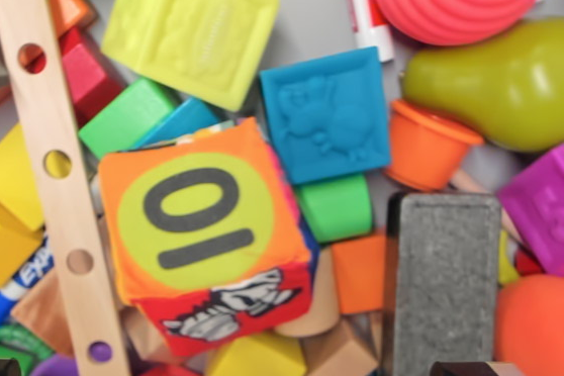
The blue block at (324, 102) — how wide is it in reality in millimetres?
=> I'd say 56 mm.
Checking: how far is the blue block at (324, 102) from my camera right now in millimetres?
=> Its depth is about 242 mm.
